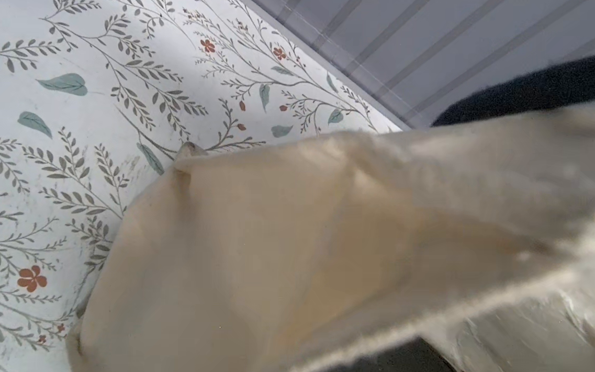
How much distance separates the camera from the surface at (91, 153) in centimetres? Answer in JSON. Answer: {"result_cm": 23.4}
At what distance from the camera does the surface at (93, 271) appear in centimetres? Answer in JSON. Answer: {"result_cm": 20.8}
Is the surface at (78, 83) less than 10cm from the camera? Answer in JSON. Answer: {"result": false}
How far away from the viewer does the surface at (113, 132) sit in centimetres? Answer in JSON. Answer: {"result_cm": 25.1}
